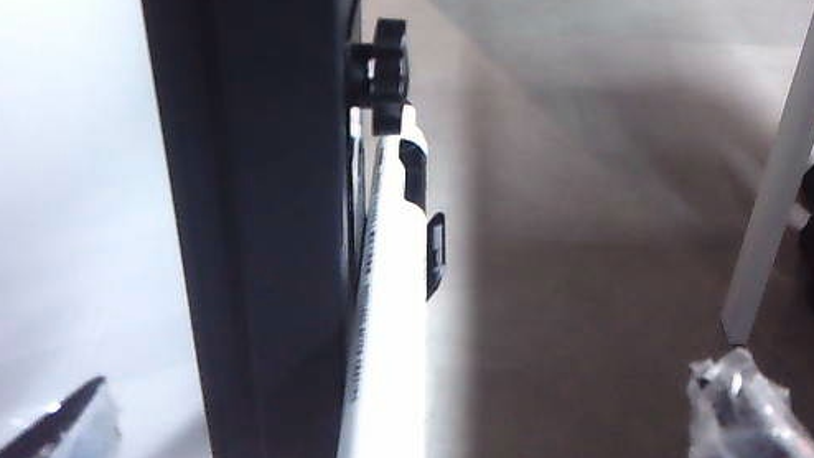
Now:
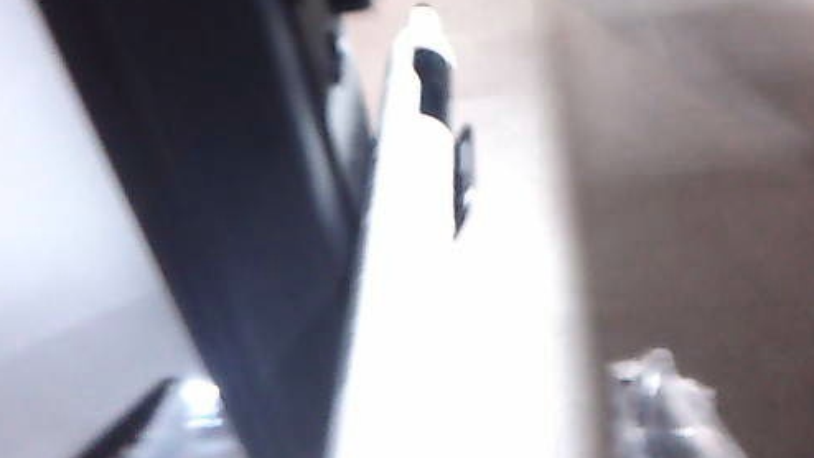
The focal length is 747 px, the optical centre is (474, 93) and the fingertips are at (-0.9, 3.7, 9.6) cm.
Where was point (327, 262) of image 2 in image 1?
[336, 307]
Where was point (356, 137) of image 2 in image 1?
[360, 216]
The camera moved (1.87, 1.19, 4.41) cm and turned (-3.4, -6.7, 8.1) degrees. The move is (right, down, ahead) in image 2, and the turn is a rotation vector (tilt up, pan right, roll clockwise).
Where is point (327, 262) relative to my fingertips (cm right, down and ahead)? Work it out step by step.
In image 1: (336, 307)
Lens distortion: small
With the camera's turn undone = (336, 307) rotated by (3.4, 6.7, -8.1) degrees = (453, 268)
Disparity in x = 453 - 327 = 126 px
Pixels from centre = 453 - 474 = -21 px
Depth = (focal length * move right - pixels from centre * move ahead) / disparity = (747 * 1.87 - (-21) * 4.41) / 126 = (1396.89 - (-92.61)) / 126 = 1489.5 / 126 = 11.8 cm
Right of the camera = (x - centre x) * depth / focal length = (327 - 474) * 11.8 / 747 = -2.3 cm
Down from the camera = (y - centre y) * depth / focal length = (262 - 93) * 11.8 / 747 = 2.7 cm
From the fingertips = (right, down, depth) - fingertips = (-2.3, 2.7, 11.8) - (-0.9, 3.7, 9.6) = (-1.4, -1.0, 2.2) cm
Between the fingers? no
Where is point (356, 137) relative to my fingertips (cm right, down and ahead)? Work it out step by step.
In image 1: (360, 216)
Lens distortion: small
With the camera's turn undone = (360, 216) rotated by (3.4, 6.7, -8.1) degrees = (463, 178)
Disparity in x = 463 - 356 = 107 px
Pixels from centre = 463 - 474 = -11 px
Depth = (focal length * move right - pixels from centre * move ahead) / disparity = (747 * 1.87 - (-11) * 4.41) / 107 = (1396.89 - (-48.51)) / 107 = 1445.4 / 107 = 13.5 cm
Right of the camera = (x - centre x) * depth / focal length = (356 - 474) * 13.5 / 747 = -2.1 cm
Down from the camera = (y - centre y) * depth / focal length = (137 - 93) * 13.5 / 747 = 0.8 cm
From the fingertips = (right, down, depth) - fingertips = (-2.1, 0.8, 13.5) - (-0.9, 3.7, 9.6) = (-1.2, -2.9, 3.9) cm
Between the fingers? no
